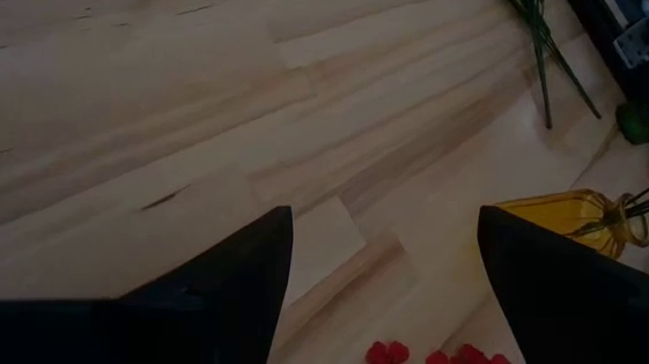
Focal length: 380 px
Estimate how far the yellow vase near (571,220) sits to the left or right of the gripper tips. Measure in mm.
Right: 147 millimetres.
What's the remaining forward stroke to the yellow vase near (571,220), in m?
0.142 metres.
